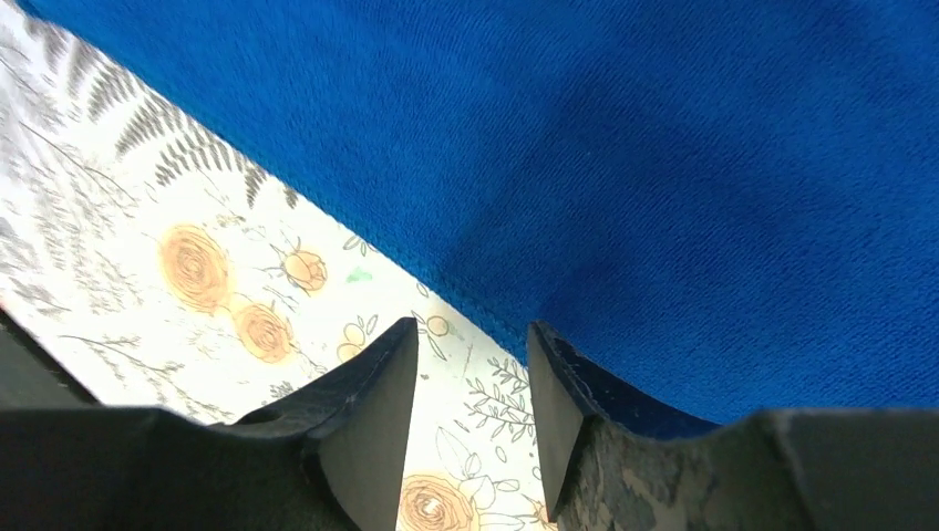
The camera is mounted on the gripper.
The lateral shift required before the jaws line up with the blue cloth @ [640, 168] is 48 millimetres to the right.
Depth-wise, along the approach, the blue cloth lies in front of the fingers by 27 millimetres.
